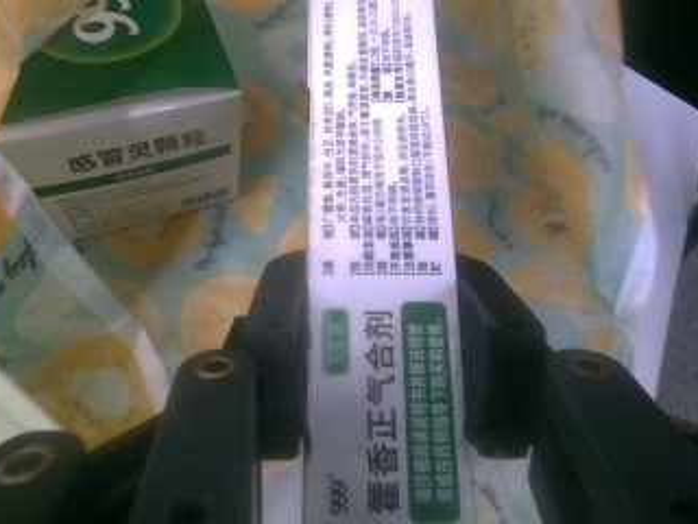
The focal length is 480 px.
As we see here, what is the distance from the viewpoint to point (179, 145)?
17.1cm

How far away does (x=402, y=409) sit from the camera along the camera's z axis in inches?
2.96

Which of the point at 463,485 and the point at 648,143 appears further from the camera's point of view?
the point at 648,143

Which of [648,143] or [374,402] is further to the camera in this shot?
[648,143]

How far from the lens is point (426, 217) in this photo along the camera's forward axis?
8.5cm

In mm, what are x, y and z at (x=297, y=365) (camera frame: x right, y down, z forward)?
(-8, 15, 70)

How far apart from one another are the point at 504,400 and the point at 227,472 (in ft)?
0.13

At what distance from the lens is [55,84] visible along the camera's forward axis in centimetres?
14.3

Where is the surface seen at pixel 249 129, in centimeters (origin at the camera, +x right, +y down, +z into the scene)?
(-5.1, -6.8, 24.1)

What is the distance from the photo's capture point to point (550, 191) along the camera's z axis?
0.902ft

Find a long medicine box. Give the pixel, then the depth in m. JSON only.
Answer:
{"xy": [376, 219], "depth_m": 0.085}

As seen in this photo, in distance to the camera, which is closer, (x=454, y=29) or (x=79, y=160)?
(x=79, y=160)

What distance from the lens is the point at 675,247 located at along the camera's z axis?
28.8 cm

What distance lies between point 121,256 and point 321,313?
153 mm

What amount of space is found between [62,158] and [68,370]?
0.08 metres

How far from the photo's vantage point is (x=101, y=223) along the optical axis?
0.19 metres

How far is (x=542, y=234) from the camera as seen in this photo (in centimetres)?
26.5

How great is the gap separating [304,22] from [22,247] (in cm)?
19.7
